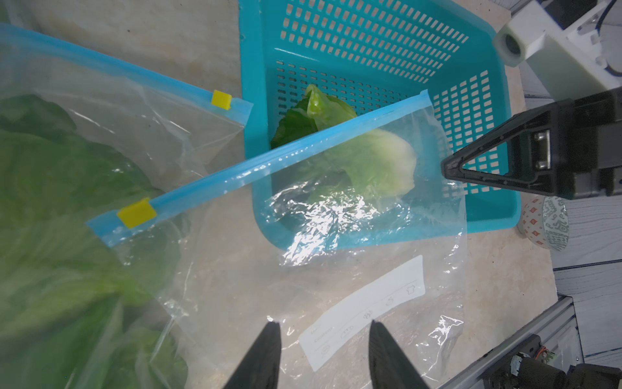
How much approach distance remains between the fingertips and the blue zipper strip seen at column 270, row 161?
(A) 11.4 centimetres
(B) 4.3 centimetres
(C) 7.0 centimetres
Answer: (C)
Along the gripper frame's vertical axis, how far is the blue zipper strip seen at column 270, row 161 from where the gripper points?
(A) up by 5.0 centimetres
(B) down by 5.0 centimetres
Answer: (A)
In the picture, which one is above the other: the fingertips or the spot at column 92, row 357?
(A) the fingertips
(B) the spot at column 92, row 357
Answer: (A)
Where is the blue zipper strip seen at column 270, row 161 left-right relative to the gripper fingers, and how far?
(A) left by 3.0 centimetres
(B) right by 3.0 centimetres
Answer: (A)
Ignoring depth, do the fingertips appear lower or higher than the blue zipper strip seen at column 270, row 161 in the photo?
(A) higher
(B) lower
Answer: (B)
